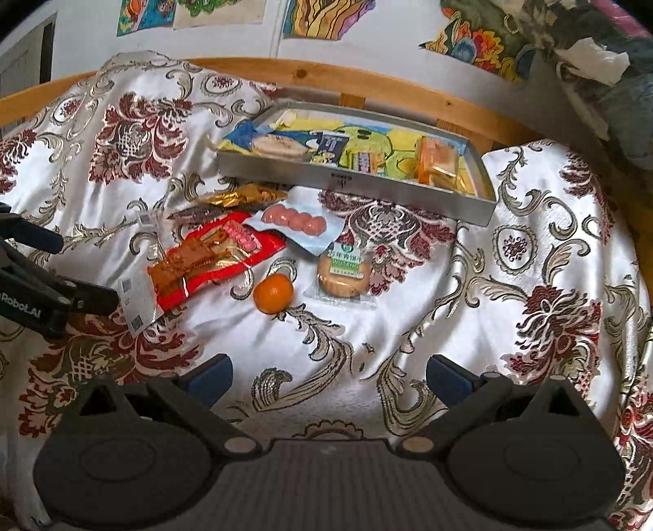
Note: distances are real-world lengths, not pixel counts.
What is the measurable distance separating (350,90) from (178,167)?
0.355 meters

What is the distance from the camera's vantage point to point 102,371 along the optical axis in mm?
167

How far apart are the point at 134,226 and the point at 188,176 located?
0.098m

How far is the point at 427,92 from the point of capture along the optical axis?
45.9 centimetres

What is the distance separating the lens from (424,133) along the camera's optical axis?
0.488 metres

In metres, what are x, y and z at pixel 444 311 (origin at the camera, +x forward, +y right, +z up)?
(0.236, 0.094, -0.023)

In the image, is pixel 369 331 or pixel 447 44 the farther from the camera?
pixel 447 44

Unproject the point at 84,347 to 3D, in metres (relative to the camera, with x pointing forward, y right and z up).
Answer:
(0.177, -0.194, -0.051)

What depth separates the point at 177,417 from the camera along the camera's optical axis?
0.211 feet

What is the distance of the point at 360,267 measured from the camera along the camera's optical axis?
0.280 m

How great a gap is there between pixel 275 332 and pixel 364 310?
8.1cm

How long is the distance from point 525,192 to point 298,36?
54.4cm

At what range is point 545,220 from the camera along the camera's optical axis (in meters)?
0.291

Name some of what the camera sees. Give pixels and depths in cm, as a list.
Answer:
- orange (272,293): 25.4 cm
- wrapped round cake (344,273): 27.3 cm

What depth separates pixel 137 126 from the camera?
31.6 centimetres

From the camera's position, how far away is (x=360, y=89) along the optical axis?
0.484 meters

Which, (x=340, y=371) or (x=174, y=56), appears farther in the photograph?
(x=174, y=56)

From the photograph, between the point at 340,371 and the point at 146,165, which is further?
the point at 146,165
